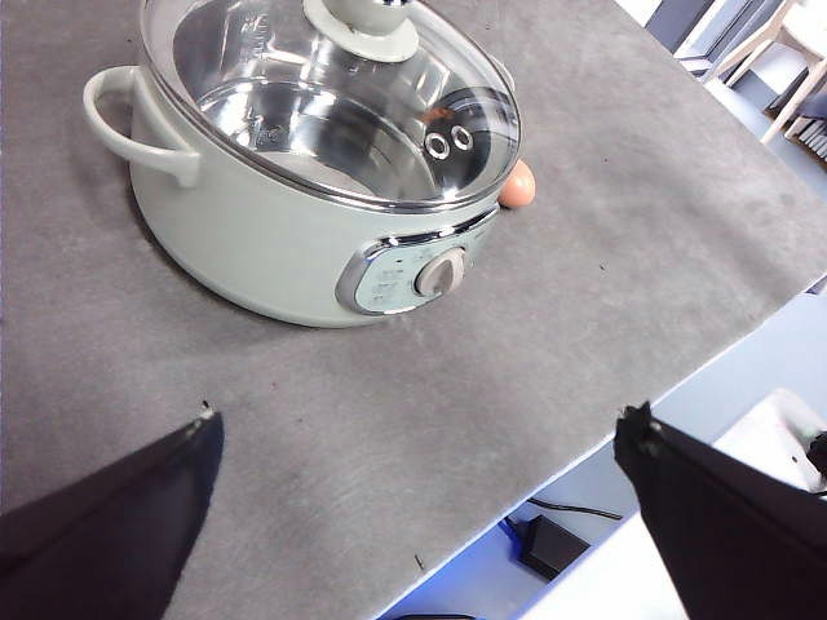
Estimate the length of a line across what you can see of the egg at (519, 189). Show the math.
Actual size ≈ 4.2 cm
Edges: (511, 207), (530, 170)
Size in the image = √((530 − 511)² + (207 − 170)²) = 42 px
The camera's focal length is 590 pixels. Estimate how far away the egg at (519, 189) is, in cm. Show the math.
Depth = focal length × actual size ÷ size in the image = 590 × 4.2 ÷ 42 = 59.0 cm
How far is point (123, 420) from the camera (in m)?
0.342
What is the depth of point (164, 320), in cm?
38.5
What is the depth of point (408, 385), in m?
0.424
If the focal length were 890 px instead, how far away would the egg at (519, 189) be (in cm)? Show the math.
Depth = focal length × actual size ÷ size in the image = 890 × 4.2 ÷ 42 = 89.0 cm
